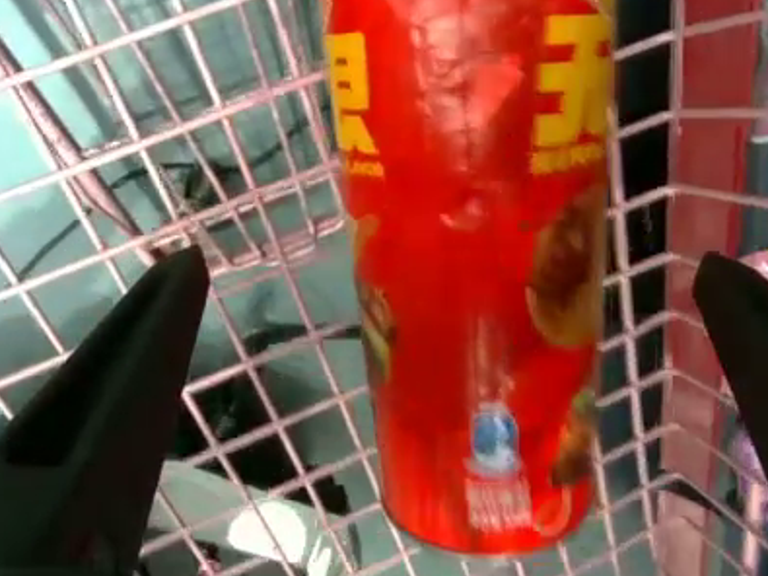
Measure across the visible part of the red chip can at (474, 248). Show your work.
Actual span: about 5.8 cm
Opposite edges: (354, 248), (607, 248)
Apparent span = 607 - 354 = 253 px
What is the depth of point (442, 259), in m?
0.14
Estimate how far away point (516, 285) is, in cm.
13.6
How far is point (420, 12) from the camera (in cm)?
11.4
